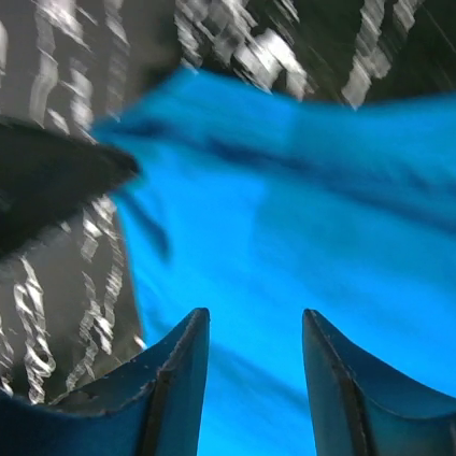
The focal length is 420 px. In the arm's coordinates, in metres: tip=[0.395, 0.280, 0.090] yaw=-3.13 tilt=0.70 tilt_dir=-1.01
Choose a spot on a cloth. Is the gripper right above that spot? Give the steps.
Cloth: pixel (395, 237)
Spot straight below the gripper: (296, 278)
Error right in the image: about 0.040 m
Error up in the image: about 0.023 m
Image right, in the arm's axes = (cos(yaw), sin(yaw)) = (cos(-3.13), sin(-3.13)) = (-1.000, -0.012)
Image up, in the arm's axes = (-sin(yaw), cos(yaw)) = (0.012, -1.000)
Move = error right * image right + error up * image up = 0.040 * (-1.000, -0.012) + 0.023 * (0.012, -1.000) = (-0.040, -0.023) m
Target = tip + move = (0.395, 0.280) + (-0.040, -0.023) = (0.355, 0.257) m
Length of the move = sqrt((-0.040)^2 + (-0.023)^2) = 0.046 m
Lined up (within 0.02 m)? 0.046 >= 0.02, so no
